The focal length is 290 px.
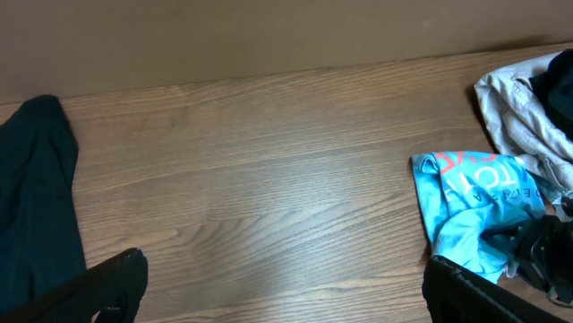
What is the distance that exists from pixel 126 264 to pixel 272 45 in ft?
1.40

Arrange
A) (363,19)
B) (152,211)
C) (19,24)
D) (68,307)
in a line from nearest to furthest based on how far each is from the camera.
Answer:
(68,307)
(19,24)
(363,19)
(152,211)

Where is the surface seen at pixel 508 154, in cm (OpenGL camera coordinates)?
(39.3, 1.3, -51.2)

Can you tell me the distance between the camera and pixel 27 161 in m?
0.44

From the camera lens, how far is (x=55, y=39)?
0.36 metres

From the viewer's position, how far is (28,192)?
43.3cm

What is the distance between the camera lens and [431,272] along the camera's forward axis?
0.300 feet

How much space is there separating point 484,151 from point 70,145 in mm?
717

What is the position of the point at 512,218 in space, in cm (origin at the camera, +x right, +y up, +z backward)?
(35.2, -8.8, -45.1)

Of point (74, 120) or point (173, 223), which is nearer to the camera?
point (173, 223)

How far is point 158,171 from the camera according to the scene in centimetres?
47.6

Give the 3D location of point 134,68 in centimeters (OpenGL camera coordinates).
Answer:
(-24.0, 14.6, -45.2)

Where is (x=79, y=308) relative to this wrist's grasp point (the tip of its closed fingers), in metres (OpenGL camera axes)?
(-0.047, 0.000, 0.030)

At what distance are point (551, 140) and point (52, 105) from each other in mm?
810

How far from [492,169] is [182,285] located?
0.53 m

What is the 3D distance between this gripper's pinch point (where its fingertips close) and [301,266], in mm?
378

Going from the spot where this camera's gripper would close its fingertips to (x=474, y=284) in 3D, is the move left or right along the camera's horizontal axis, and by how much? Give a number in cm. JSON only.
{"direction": "right", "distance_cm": 4.7}

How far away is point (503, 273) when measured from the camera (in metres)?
0.47

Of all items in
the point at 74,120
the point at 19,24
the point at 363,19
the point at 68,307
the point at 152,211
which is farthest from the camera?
the point at 74,120

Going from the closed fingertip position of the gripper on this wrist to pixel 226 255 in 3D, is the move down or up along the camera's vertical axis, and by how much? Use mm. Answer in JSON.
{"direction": "down", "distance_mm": 109}

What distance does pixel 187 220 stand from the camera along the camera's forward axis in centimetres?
45.8

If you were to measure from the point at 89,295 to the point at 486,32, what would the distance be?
2.210ft

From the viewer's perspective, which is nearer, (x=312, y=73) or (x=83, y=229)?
(x=83, y=229)

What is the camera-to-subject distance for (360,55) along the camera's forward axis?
1.733 ft

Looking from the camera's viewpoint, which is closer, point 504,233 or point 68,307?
point 68,307

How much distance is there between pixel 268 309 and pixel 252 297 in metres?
0.03

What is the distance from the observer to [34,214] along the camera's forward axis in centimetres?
42.6
